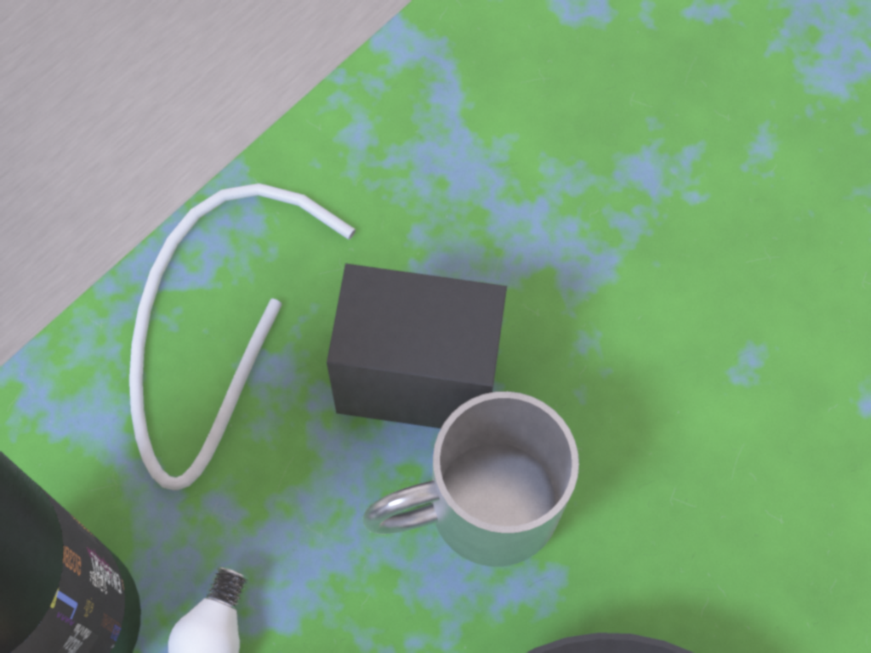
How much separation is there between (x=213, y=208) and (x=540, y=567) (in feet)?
0.886

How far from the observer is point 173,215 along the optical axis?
0.739 metres

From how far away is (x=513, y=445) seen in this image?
687mm

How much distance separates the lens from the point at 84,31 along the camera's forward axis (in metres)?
1.756

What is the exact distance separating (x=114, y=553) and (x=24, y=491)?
0.195 m

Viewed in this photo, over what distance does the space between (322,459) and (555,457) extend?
12.5 centimetres

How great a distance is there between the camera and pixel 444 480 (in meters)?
0.682

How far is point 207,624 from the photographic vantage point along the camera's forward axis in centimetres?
62.7

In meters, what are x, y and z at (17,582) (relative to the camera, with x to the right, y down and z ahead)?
(-0.149, 0.091, 0.464)

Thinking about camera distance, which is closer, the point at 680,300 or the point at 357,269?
the point at 357,269

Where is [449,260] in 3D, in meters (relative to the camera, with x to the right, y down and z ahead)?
(0.008, -0.037, 0.732)

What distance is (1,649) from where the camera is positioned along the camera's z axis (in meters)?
0.490

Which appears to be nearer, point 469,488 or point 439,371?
point 439,371

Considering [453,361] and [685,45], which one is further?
[685,45]

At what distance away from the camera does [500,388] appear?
27.76 inches

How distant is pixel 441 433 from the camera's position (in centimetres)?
61.0

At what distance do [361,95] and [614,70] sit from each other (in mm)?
151
